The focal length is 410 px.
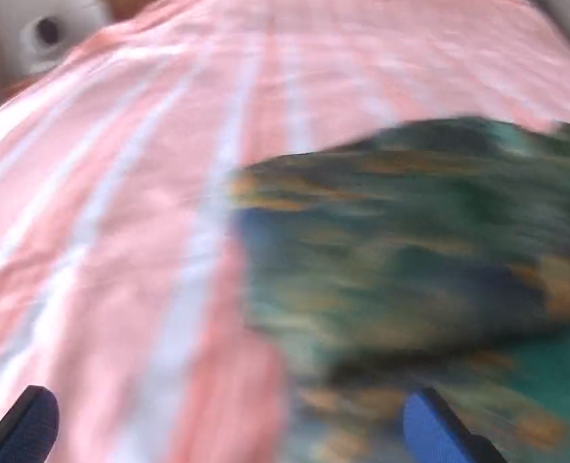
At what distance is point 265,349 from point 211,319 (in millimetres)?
43

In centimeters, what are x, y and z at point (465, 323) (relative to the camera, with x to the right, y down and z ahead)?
(8.8, 4.2, 18.3)

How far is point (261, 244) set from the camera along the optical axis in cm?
23.2

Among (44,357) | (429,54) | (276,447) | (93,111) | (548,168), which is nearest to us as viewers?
(276,447)

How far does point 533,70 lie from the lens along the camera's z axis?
0.76m

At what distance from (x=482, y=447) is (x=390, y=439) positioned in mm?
88

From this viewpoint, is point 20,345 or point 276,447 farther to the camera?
point 20,345

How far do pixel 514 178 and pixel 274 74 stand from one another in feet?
1.74

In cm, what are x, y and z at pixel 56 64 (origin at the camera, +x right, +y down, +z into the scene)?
(-101.6, -80.6, 160.0)

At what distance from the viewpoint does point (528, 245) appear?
0.719 feet

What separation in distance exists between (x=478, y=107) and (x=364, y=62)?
0.919 ft

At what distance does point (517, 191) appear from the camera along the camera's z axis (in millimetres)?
257

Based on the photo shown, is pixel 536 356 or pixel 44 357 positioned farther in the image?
pixel 44 357

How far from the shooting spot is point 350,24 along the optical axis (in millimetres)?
1100

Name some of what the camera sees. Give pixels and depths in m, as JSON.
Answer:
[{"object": "jacket", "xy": [467, 256], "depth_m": 0.213}]

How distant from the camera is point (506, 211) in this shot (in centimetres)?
24.1

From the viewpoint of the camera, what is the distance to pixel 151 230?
1.092 ft

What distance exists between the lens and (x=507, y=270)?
0.676ft
